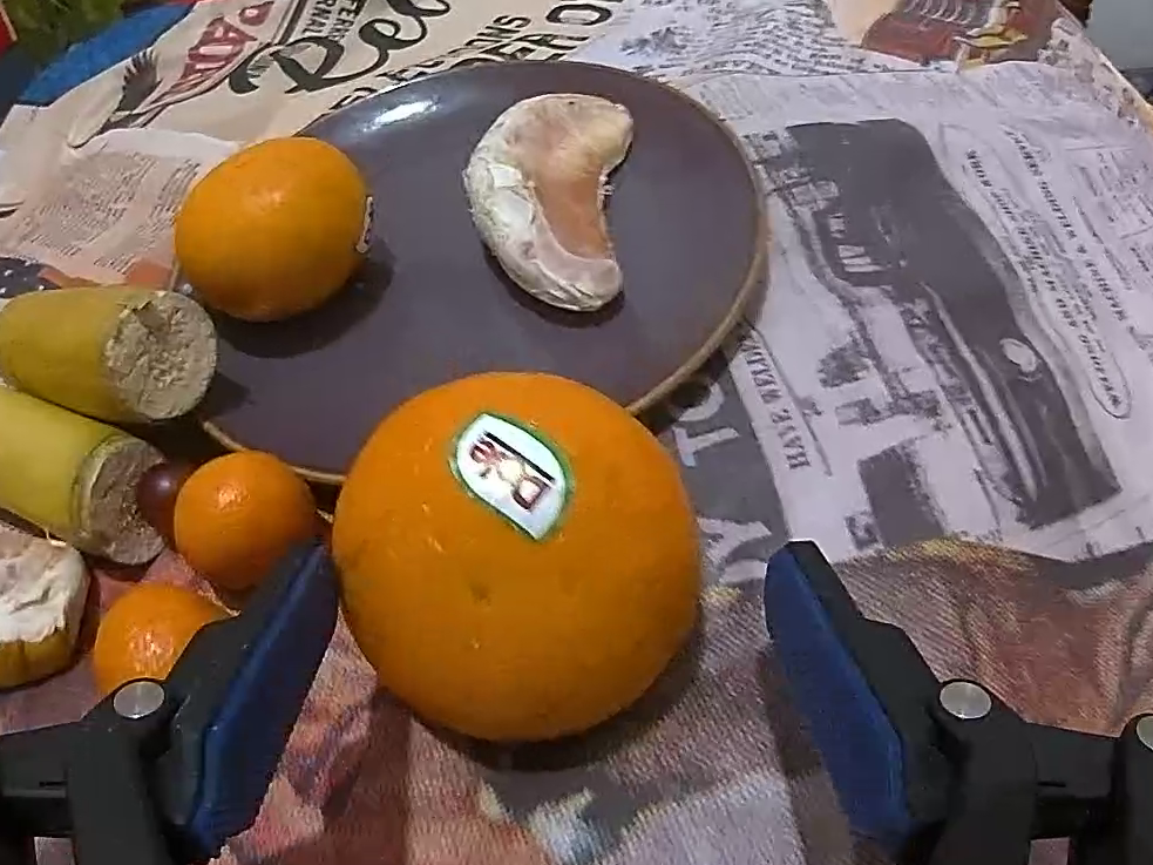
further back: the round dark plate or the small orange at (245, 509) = The round dark plate
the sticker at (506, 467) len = 2.0 centimetres
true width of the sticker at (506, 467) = 1.3 centimetres
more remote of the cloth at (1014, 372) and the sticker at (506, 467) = The cloth
